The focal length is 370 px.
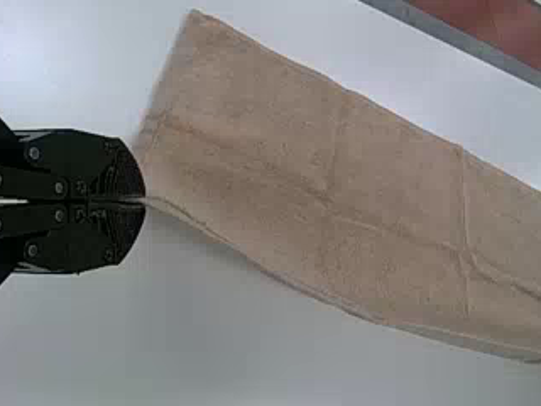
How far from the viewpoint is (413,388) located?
0.382 metres

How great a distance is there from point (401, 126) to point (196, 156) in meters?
0.284

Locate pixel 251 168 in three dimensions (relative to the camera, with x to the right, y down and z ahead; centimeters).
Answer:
(-2.0, -3.5, 37.1)

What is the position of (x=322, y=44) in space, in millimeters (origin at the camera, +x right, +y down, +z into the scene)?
(68, -208, 479)

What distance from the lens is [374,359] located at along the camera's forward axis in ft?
1.227

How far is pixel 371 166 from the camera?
440 millimetres

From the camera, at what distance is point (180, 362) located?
0.300 metres

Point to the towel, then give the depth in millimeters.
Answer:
[381, 203], 430 millimeters

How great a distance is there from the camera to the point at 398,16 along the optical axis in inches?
82.55

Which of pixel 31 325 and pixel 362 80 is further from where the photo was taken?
pixel 362 80

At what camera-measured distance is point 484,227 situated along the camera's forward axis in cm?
49.6

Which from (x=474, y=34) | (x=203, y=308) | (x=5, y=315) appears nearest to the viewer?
(x=5, y=315)

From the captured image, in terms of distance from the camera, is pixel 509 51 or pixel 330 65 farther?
pixel 509 51

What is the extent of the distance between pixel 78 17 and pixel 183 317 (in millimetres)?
303

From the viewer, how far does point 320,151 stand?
0.412m

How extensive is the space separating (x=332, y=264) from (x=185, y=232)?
0.156 metres

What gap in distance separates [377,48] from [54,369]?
53.3 cm

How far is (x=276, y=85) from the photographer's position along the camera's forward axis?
0.422 meters
